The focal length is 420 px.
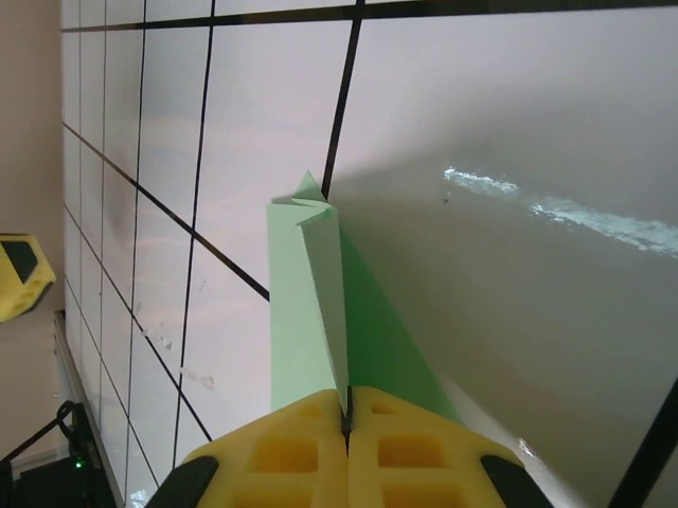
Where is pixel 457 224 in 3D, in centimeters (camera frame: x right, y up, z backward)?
(2.8, 0.8, -9.8)

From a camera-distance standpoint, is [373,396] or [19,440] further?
[19,440]

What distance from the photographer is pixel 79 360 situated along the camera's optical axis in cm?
52.2

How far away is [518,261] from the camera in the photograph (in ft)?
0.29

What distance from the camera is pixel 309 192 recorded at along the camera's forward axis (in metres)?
0.14

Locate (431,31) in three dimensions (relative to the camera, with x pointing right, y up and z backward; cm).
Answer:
(2.2, 5.5, -10.0)

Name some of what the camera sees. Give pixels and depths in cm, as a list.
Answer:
- paper plane (302, 307): 14.7 cm

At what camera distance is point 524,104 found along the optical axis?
8.4cm

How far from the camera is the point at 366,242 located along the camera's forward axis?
0.12m

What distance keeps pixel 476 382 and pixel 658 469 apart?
0.116ft

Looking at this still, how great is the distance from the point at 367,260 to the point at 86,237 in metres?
0.41

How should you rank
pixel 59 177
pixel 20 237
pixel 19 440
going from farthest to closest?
1. pixel 19 440
2. pixel 59 177
3. pixel 20 237

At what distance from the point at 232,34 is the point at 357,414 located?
0.532 ft

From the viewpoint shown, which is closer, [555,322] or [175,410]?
[555,322]

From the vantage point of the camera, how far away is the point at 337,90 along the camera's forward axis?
0.13 meters

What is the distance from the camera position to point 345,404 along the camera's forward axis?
0.08m

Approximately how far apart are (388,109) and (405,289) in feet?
0.16

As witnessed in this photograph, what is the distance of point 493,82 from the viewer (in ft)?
0.29
